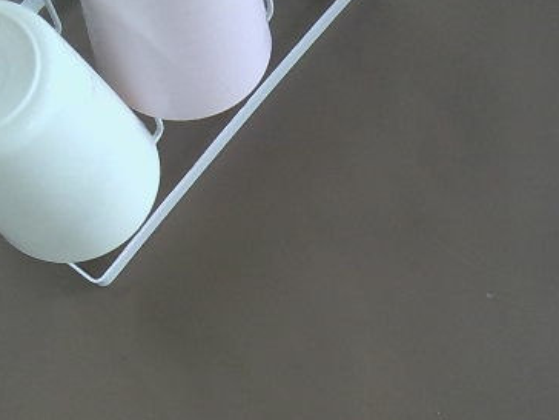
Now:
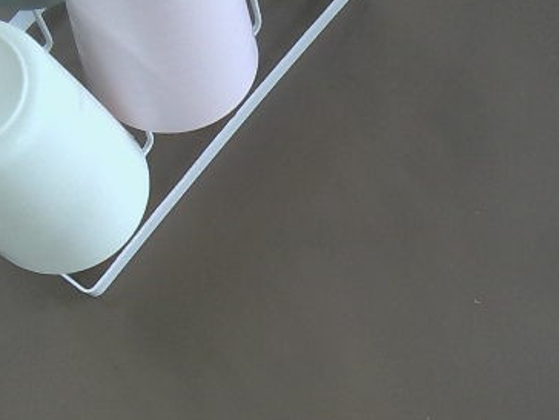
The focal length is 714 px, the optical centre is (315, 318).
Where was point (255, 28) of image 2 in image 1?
[268, 14]
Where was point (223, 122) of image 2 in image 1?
[235, 110]
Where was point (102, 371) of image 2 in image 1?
[109, 362]
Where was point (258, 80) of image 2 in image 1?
[271, 68]
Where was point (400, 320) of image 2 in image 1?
[410, 313]
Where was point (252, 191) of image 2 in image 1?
[262, 181]
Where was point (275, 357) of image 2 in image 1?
[284, 349]
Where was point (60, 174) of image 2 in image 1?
[72, 160]
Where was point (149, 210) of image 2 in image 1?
[159, 198]
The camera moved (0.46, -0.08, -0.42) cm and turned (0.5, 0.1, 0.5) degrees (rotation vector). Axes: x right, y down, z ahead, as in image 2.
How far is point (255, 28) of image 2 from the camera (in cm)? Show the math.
Match in image 1: (268, 14)
Lens distortion: small
Corrected for the turn = (268, 14) rotated by (-0.5, -0.1, -0.5) degrees = (264, 22)
Shift in x = 264 - 255 = 9 px, too small to triangulate
Depth ≈ 39.5 cm
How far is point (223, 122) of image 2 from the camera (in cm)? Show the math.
Match in image 1: (235, 110)
Lens distortion: small
Corrected for the turn = (235, 110) rotated by (-0.5, -0.1, -0.5) degrees = (232, 117)
Shift in x = 232 - 223 = 9 px, too small to triangulate
Depth ≈ 39.2 cm
